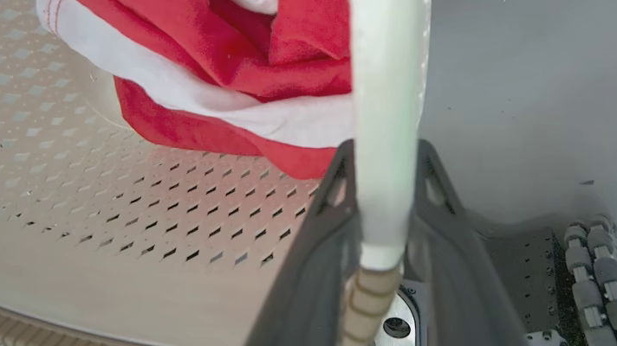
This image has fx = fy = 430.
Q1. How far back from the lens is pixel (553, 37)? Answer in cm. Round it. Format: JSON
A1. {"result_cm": 35}

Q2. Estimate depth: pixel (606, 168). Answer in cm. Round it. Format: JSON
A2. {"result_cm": 39}

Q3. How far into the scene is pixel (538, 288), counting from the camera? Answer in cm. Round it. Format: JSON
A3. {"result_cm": 38}

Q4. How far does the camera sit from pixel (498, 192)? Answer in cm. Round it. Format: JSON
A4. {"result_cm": 45}

